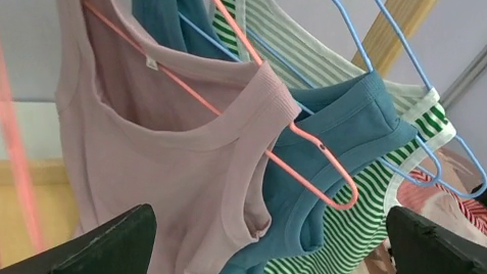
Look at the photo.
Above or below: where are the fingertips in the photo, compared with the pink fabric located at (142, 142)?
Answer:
below
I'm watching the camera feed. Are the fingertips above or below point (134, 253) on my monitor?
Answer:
above
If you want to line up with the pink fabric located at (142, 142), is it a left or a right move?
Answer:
left
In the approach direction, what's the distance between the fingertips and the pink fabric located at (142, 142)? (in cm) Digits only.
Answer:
19.4
